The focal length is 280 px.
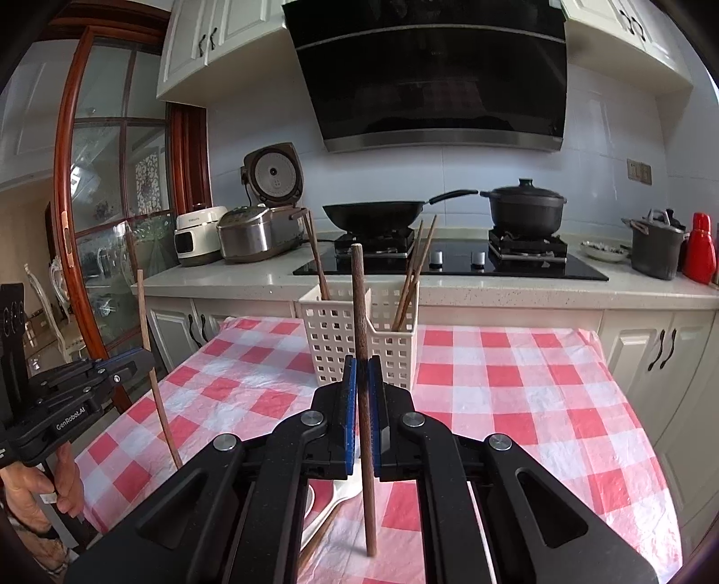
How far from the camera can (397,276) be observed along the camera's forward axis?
595 mm

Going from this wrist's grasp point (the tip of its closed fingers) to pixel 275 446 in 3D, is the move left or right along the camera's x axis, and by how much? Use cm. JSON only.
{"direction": "left", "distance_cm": 2.4}

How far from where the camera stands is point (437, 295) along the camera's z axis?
0.522 meters

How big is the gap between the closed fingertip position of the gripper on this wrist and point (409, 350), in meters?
0.219

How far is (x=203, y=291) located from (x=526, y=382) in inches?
31.33

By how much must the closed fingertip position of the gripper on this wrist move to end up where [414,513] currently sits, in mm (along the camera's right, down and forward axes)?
(50, 170, 73)

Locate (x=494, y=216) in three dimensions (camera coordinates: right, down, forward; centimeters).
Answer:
(38.5, -23.4, 71.3)

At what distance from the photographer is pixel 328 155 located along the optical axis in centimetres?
104.6

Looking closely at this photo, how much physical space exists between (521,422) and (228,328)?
646 millimetres

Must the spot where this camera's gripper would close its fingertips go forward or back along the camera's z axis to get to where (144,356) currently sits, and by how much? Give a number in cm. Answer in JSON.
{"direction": "forward", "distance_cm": 3.3}

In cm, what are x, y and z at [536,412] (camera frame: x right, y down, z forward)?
(23.7, 15.5, 29.7)

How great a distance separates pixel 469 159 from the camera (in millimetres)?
910

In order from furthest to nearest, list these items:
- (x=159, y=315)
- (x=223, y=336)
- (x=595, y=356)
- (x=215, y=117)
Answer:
1. (x=215, y=117)
2. (x=159, y=315)
3. (x=223, y=336)
4. (x=595, y=356)

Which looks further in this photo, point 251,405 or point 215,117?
point 215,117

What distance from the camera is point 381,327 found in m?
0.421

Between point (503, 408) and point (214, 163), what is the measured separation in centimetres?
156.2

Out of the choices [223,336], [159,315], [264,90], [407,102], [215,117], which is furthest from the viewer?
[215,117]

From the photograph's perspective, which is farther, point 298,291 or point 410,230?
point 410,230

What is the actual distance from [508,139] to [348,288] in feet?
2.750

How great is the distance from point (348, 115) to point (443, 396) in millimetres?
924

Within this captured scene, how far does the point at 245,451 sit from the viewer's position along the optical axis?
0.225 feet

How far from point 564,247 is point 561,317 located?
0.821ft

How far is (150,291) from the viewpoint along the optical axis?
79.8 centimetres

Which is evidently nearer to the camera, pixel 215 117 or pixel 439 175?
pixel 439 175

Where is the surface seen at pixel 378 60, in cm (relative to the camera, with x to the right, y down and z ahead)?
(5.6, -75.5, 64.6)

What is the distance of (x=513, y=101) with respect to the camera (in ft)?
2.107

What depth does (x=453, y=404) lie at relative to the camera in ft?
1.133
